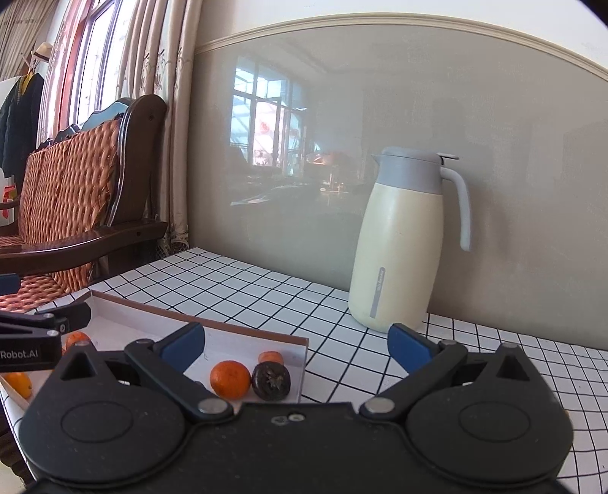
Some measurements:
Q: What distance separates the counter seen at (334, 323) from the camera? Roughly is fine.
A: About 43 centimeters.
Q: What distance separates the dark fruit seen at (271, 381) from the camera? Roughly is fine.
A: About 26 centimeters.
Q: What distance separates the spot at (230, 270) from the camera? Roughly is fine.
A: About 59 centimeters.
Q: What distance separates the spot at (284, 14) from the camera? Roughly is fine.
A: About 48 centimeters.
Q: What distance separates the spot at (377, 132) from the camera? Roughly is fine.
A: About 47 centimeters.
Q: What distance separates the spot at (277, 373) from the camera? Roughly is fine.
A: About 27 centimeters.
